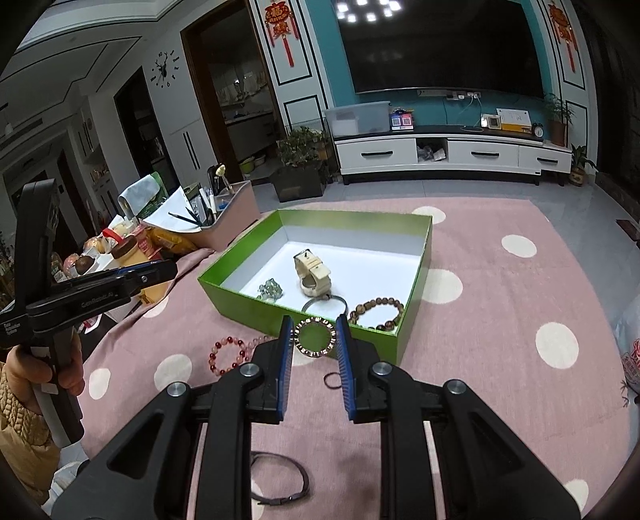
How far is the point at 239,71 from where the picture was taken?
122.43 inches

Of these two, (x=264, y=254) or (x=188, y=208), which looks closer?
(x=264, y=254)

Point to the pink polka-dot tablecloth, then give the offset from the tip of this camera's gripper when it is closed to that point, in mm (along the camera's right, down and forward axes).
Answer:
(500, 304), offset (236, 21, 120)

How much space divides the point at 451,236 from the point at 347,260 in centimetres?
19.2

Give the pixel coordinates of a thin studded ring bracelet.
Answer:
[313, 336]

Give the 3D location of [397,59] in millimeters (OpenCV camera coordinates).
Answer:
(619, -1542, 1352)

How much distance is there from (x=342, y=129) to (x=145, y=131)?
140.53 inches

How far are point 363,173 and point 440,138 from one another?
0.682m

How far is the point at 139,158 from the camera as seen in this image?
2896mm

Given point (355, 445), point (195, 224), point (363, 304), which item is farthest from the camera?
point (195, 224)

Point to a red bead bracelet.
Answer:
(227,354)

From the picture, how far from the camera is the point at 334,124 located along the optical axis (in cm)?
164.2

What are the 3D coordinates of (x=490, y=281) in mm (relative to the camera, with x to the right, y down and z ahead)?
(245, 31, 283)

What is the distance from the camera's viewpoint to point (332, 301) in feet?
1.085

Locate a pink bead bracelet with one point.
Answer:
(255,343)

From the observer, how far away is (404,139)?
1.533 meters

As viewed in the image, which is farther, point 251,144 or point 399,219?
point 251,144

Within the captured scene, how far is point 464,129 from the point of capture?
4.692 feet

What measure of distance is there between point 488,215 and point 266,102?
4.112 m

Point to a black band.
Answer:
[279,478]

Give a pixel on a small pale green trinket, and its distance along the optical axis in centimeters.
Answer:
[269,289], 35.4 centimeters

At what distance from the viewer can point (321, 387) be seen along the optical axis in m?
0.235

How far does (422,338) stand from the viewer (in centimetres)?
25.1
